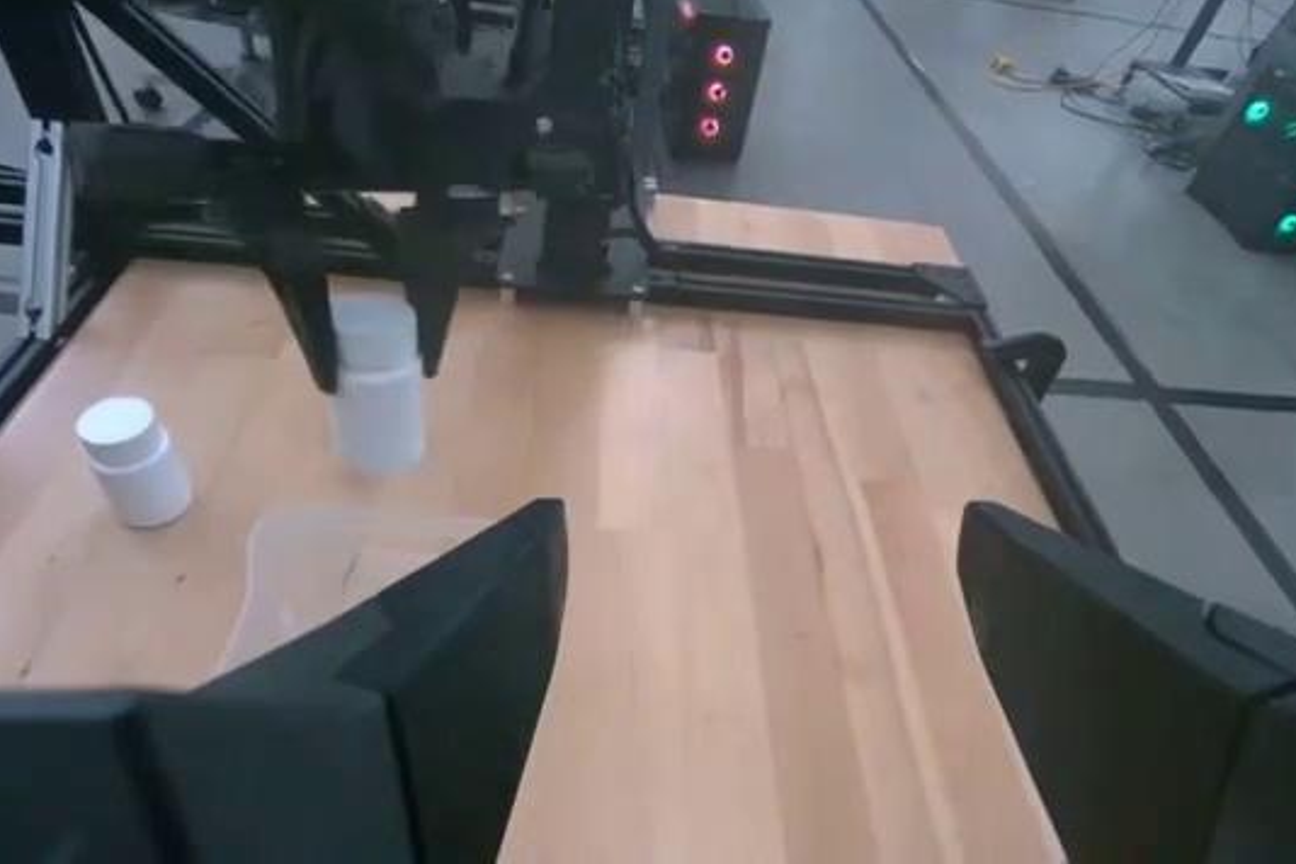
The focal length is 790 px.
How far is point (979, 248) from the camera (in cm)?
265.8
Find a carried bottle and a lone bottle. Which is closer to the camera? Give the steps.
Carried bottle: pixel (379, 404), depth ≈ 32.8 cm
Lone bottle: pixel (137, 459), depth ≈ 42.2 cm
Compare the depths: 32.8 < 42.2
Answer: carried bottle
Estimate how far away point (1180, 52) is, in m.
3.945
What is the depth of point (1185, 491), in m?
1.942
